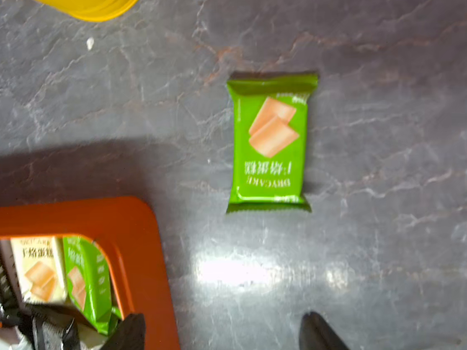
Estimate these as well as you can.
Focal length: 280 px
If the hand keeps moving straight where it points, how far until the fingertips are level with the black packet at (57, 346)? Along where the gripper points, the separation between its tips and the black packet at (57, 346) is 7.4 cm.
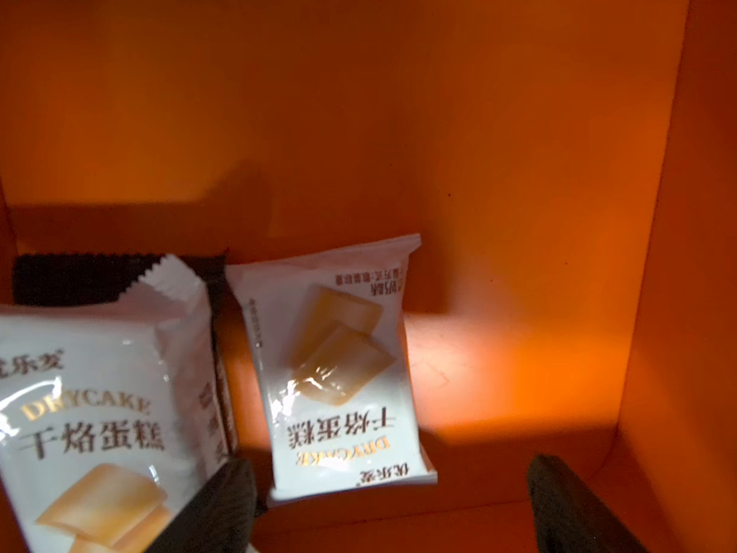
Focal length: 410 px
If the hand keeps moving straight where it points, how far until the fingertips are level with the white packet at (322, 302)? Along where the gripper points, the separation between its tips and the white packet at (322, 302) is 2.7 cm.
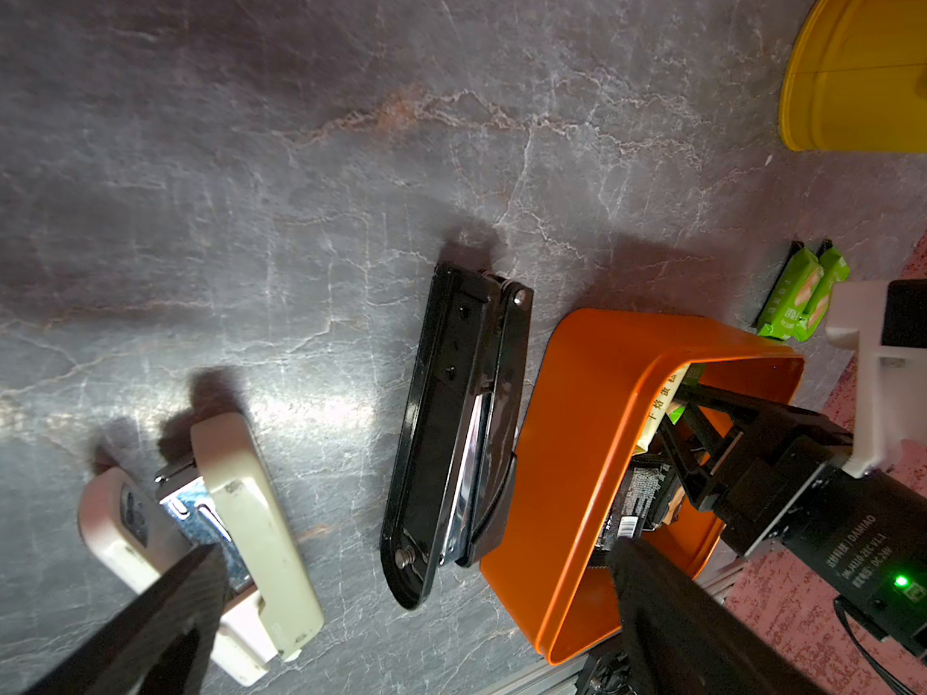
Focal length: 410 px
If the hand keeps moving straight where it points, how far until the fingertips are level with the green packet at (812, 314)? Along where the gripper points, the separation between its tips and the green packet at (812, 314) is 26.9 cm.
